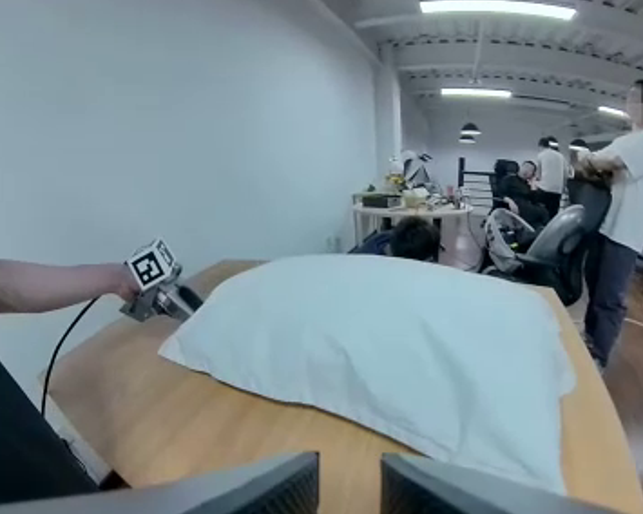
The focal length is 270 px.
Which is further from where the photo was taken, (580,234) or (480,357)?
(580,234)

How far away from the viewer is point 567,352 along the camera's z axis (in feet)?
1.28

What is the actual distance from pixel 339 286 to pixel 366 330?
0.08m

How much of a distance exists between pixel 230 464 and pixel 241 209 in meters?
1.69

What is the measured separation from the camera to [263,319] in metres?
0.40

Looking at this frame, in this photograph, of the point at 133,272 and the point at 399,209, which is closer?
the point at 133,272

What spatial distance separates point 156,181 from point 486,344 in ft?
4.83

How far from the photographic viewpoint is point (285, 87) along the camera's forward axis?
212.6cm

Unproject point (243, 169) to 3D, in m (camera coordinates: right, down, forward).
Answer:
(-0.509, -0.585, 1.805)

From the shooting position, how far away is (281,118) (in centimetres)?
212.7

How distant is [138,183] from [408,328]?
135.5cm

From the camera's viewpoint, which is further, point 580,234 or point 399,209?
point 399,209

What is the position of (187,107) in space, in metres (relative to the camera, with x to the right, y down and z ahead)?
(-0.713, -0.822, 1.382)

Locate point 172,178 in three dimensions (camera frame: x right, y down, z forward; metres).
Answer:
(-0.748, -0.421, 1.339)

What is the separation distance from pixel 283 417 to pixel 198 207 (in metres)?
1.40

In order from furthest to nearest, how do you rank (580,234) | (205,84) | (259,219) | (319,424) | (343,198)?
(343,198) > (259,219) > (205,84) > (580,234) > (319,424)

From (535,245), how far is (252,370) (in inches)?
60.95

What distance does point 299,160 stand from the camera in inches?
94.38

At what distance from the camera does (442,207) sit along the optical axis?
6.496 ft

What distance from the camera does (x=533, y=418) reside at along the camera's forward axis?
19.1 cm

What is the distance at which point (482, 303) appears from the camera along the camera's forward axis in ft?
1.00

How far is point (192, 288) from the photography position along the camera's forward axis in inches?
34.57

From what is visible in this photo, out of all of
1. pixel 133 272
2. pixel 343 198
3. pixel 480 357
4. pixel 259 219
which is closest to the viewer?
pixel 480 357
